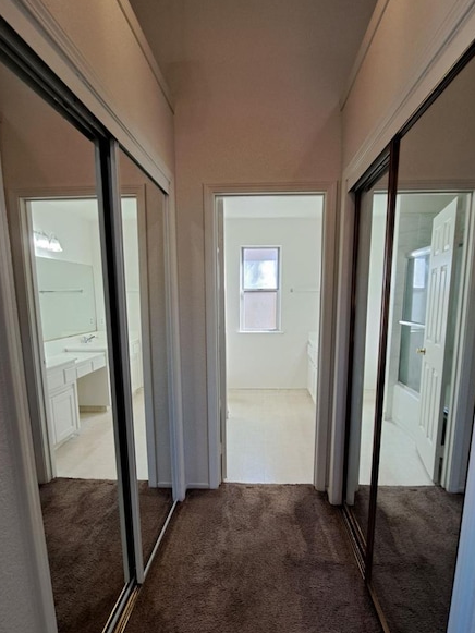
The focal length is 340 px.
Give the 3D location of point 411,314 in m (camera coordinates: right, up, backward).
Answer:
(0.82, 0.00, -1.59)

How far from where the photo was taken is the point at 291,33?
2327 millimetres

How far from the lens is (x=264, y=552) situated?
6.04 ft

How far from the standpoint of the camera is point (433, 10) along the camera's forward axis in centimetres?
112

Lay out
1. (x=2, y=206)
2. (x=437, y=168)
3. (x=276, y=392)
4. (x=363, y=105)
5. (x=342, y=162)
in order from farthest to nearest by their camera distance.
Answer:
(x=276, y=392)
(x=342, y=162)
(x=363, y=105)
(x=437, y=168)
(x=2, y=206)

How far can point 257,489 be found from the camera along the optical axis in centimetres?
251

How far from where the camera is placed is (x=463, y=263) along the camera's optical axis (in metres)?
1.17

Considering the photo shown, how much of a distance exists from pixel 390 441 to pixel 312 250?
418 centimetres

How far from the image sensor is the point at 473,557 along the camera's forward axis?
0.74 metres

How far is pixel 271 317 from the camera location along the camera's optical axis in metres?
5.70

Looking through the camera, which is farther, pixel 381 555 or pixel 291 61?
pixel 291 61

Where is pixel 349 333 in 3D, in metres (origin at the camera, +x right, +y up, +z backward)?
(0.73, -0.13, -2.22)

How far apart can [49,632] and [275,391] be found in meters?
4.75

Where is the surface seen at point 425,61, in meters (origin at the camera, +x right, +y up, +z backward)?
(0.59, 0.78, -1.15)

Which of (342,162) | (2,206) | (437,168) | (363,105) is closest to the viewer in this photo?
(2,206)

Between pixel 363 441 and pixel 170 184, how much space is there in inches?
79.4

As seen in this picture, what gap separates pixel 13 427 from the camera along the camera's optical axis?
792 mm

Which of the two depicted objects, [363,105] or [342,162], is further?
[342,162]

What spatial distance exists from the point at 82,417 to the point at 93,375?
0.66ft

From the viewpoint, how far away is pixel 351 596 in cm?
154

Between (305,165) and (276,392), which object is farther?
(276,392)

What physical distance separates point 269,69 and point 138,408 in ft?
7.49

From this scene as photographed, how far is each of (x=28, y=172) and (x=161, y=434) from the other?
1.73 meters
